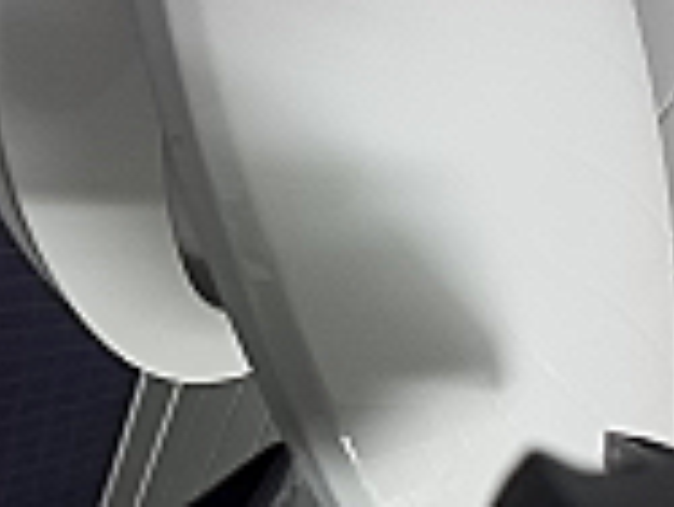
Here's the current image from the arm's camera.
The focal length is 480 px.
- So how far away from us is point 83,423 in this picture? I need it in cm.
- 97.7 cm
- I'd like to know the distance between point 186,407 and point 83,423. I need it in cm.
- 22.8 cm
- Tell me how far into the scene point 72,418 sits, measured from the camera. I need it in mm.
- 951 mm
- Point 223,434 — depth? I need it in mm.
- 853 mm
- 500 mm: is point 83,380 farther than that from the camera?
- yes
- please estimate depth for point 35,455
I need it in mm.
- 944 mm
